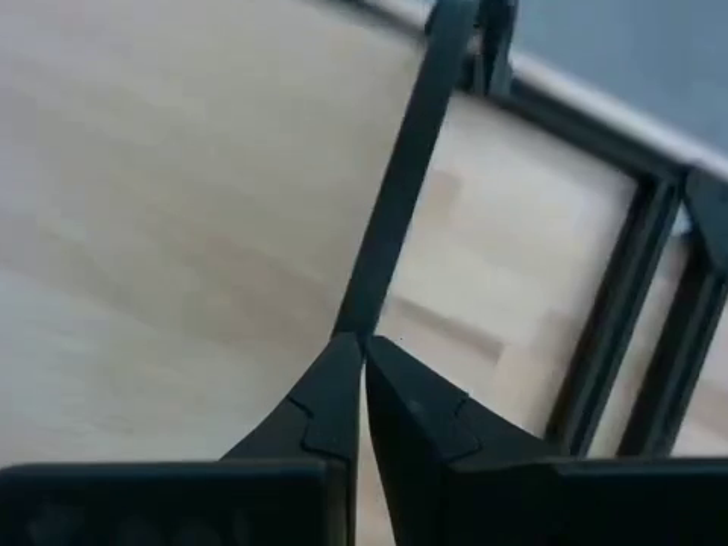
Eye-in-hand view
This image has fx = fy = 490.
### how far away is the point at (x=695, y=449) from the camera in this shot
357 millimetres

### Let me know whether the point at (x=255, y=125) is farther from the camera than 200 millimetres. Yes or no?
yes

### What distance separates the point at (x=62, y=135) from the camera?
278 millimetres

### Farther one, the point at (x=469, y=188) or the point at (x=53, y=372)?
the point at (x=469, y=188)

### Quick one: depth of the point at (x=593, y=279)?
344 millimetres

